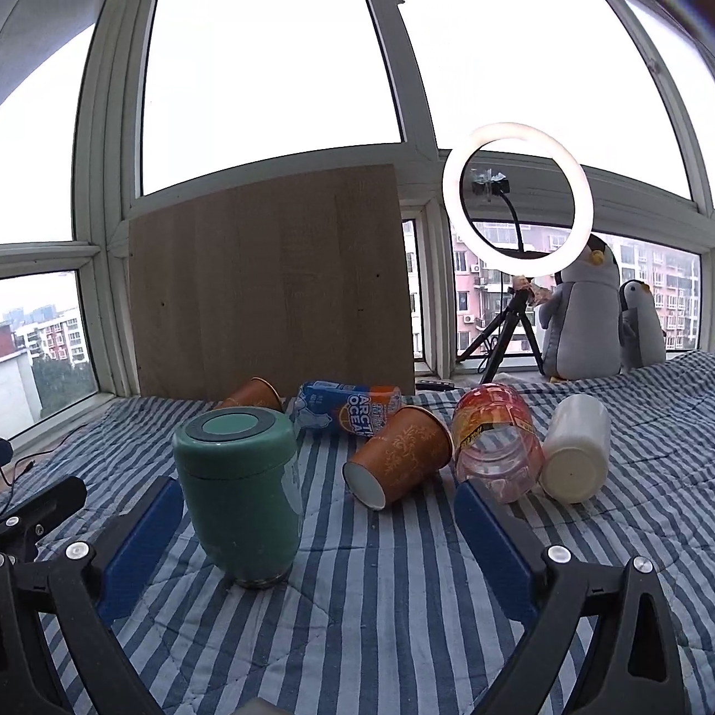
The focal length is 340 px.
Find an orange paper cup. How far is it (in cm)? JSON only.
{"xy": [412, 447], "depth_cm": 27.9}
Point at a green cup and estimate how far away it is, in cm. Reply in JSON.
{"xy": [237, 457], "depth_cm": 17.2}
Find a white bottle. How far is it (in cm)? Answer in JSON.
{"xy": [577, 439], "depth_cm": 21.8}
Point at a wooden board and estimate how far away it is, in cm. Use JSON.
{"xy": [276, 280], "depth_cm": 56.6}
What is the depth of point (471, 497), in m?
0.10
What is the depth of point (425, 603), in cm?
17.7
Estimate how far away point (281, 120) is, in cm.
54.2
